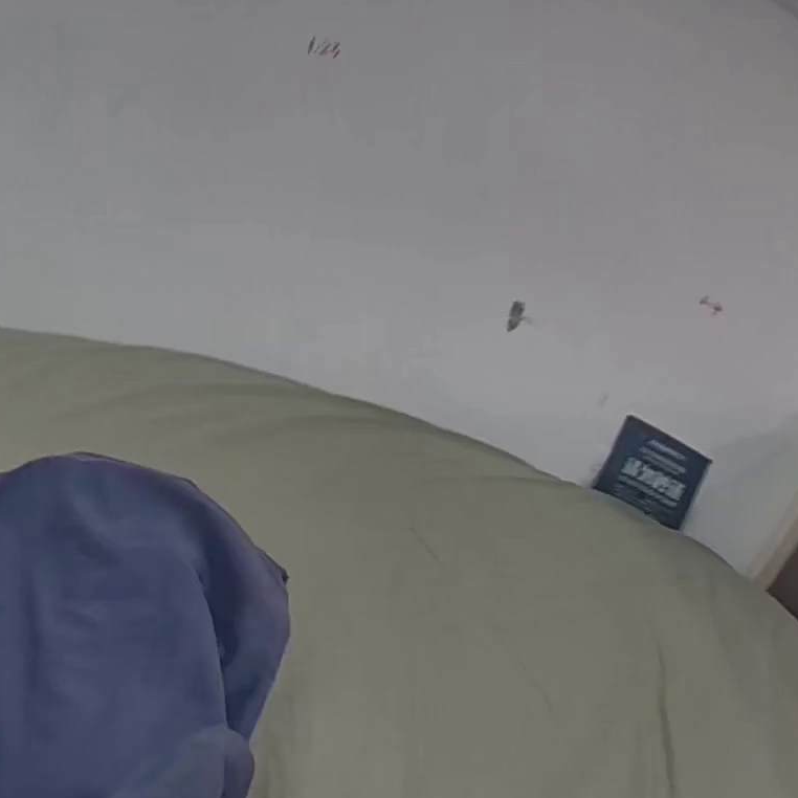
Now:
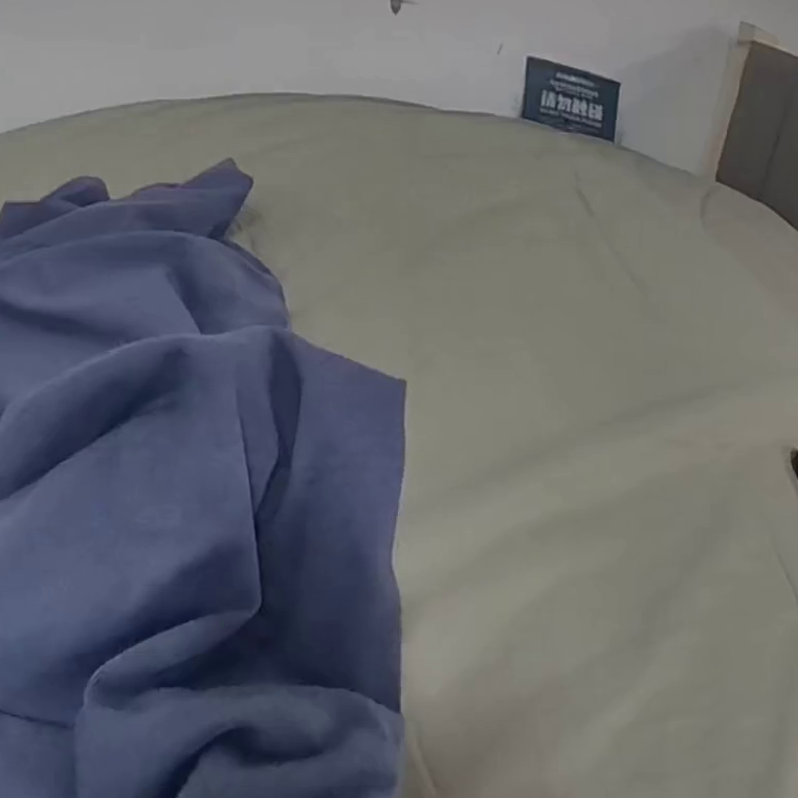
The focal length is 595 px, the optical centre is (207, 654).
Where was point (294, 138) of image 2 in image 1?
[356, 541]
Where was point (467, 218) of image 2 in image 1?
out of view
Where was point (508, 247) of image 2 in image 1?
out of view
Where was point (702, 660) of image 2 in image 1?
out of view
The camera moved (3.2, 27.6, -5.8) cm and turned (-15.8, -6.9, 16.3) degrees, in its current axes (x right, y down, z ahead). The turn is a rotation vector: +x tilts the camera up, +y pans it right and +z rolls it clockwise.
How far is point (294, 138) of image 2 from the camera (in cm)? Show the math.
In image 1: (356, 541)
Lens distortion: too large to triangulate
Estimated depth ≈ 44.0 cm
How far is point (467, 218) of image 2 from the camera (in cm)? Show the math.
In image 1: out of view, so can't triangulate
Estimated depth ≈ 31.6 cm
